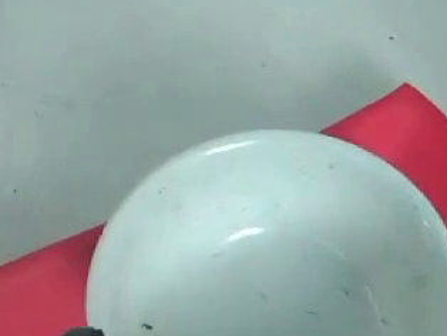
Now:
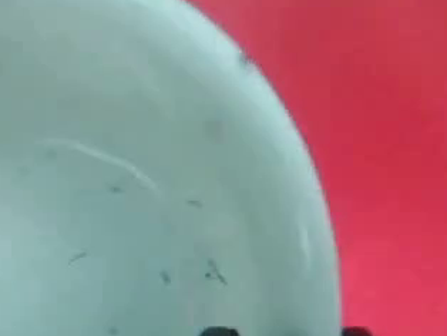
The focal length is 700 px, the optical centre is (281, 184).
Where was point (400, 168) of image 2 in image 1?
out of view
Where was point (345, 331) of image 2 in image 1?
on the gripper
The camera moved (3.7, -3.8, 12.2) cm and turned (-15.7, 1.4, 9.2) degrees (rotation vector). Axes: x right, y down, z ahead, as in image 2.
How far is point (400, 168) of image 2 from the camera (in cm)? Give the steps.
Same point in image 1: out of view, so can't triangulate
Estimated depth ≈ 16.6 cm
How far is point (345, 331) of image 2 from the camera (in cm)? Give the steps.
Same point in image 1: it moves with the camera, so can't triangulate
Estimated depth ≈ 11.3 cm
